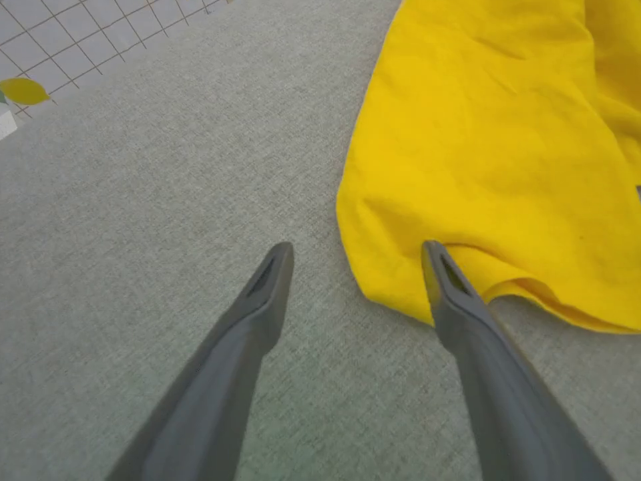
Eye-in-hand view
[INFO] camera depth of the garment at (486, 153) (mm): 144
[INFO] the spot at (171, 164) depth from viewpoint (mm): 167
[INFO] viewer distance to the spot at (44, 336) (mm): 135
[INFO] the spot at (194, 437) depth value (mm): 57
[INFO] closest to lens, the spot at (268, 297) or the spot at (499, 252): spot at (268, 297)
